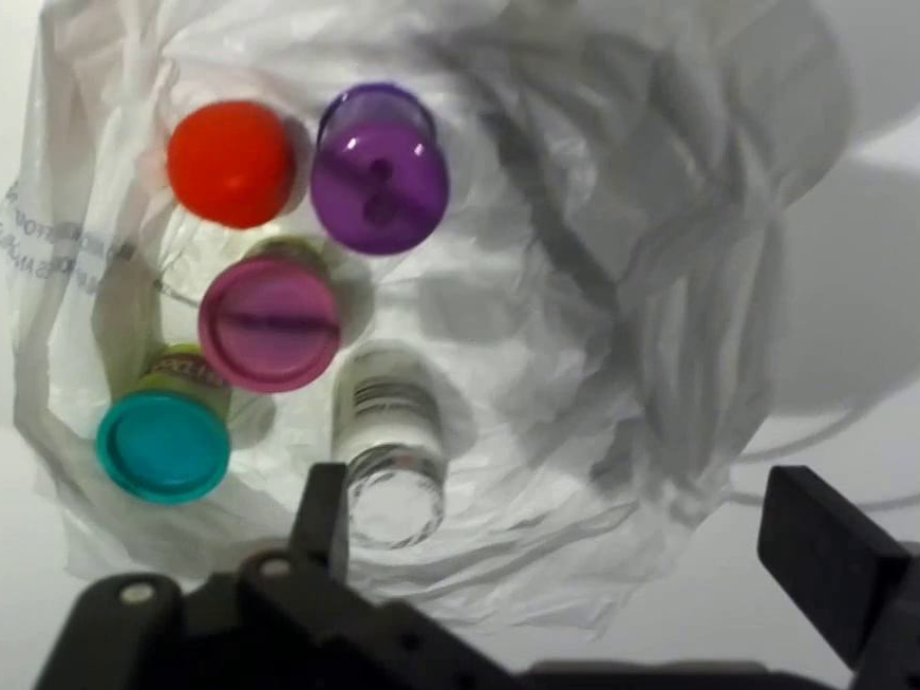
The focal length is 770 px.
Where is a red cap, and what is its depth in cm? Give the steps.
Position in the image: (232, 160)
Opposite edges: (167, 165), (294, 165)
Span in pixels = 294 - 167 = 127 px
Actual span ≈ 4.3 cm
Depth = focal length · actual span / span in pixels = 770 · 4.3 / 127 = 26.1 cm
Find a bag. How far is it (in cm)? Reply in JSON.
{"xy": [645, 114], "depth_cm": 26.6}
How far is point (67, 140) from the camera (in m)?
0.256
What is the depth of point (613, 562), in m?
0.377
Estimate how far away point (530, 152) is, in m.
0.290
